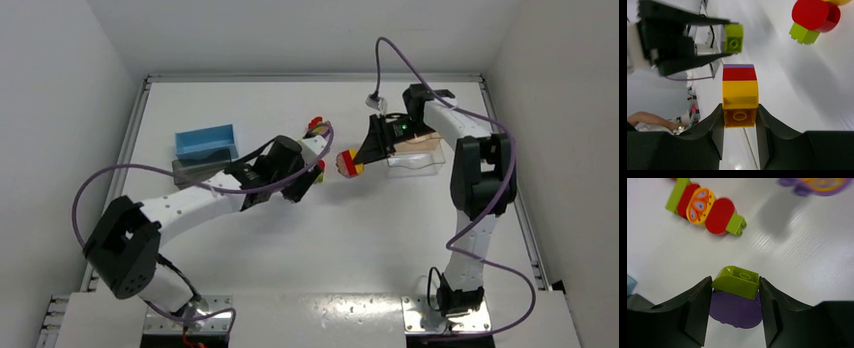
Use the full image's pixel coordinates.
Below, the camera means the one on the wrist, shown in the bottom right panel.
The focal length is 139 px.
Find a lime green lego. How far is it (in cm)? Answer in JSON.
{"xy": [736, 281], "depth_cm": 13.6}
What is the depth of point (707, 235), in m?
0.266
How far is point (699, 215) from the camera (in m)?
0.235
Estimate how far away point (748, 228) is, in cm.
25.5
